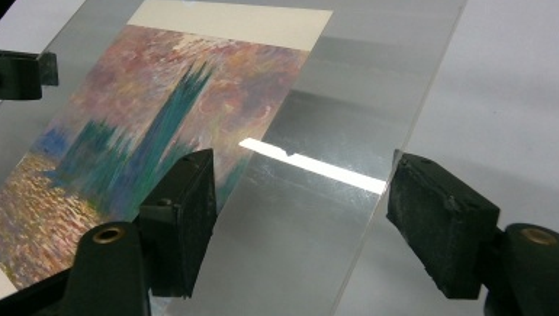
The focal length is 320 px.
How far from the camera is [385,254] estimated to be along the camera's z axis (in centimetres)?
13.5

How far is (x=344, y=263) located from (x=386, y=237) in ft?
0.071

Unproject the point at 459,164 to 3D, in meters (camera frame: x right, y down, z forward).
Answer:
(0.078, 0.003, 0.136)

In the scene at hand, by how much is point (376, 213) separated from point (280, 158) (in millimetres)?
57

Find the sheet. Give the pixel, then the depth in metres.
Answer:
(376,67), 0.169 metres

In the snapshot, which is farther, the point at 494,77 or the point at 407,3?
the point at 407,3

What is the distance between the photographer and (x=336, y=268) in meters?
0.141

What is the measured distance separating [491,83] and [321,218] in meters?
0.098

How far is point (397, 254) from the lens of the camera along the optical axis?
13.3 cm

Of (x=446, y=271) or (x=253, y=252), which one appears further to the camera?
(x=253, y=252)

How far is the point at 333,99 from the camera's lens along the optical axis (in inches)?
6.78

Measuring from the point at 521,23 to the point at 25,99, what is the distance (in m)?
0.261

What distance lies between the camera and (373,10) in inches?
7.19

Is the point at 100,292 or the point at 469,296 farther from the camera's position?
the point at 469,296

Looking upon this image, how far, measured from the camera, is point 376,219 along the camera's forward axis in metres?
0.142

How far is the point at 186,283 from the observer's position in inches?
2.83

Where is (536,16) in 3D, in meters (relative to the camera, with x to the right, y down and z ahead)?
(0.118, -0.065, 0.144)

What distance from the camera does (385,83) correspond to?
0.164m
